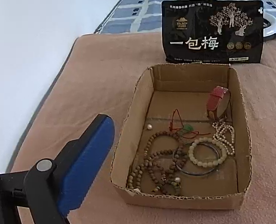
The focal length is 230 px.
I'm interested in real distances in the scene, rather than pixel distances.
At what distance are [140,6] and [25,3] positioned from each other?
61.5 centimetres

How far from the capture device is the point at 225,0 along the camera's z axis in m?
0.424

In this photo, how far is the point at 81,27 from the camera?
0.718 m

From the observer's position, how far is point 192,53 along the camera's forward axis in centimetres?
50.7

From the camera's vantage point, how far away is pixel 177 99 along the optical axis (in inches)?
17.38

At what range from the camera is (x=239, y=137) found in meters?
0.324

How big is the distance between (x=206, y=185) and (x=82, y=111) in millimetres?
284

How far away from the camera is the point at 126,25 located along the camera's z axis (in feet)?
2.518

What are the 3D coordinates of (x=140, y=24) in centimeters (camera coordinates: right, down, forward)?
(0.1, -30.2, 76.5)

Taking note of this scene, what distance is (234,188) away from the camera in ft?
0.950

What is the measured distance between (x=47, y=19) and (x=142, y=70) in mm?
283

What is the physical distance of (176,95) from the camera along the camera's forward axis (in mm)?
451

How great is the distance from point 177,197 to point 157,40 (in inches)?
19.23

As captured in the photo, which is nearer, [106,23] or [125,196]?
[125,196]

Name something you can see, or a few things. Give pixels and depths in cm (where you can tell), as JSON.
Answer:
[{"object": "black snack bag", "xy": [213, 37], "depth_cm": 47.6}, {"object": "cream bead bracelet", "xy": [206, 152]}, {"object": "red strap watch", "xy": [217, 103], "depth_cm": 34.4}, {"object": "white pearl strand", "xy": [223, 132]}, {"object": "shallow cardboard box", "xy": [131, 102]}, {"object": "red-cord green pendant", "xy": [187, 128]}]

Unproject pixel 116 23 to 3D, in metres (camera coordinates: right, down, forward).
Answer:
(-0.087, -0.314, 0.796)

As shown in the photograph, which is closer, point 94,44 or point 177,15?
point 177,15

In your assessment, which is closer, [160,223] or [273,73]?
[160,223]
